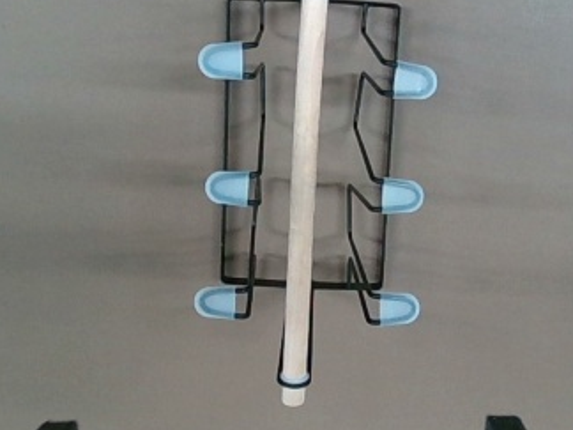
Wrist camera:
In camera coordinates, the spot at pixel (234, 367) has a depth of 59 cm.
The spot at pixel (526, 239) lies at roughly 55 cm from the camera.
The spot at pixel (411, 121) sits 53 cm from the camera.
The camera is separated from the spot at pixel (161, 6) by 52 cm.
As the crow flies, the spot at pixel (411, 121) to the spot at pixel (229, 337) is 24 cm.
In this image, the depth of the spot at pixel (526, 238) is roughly 55 cm.
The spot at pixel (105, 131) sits 55 cm from the camera.
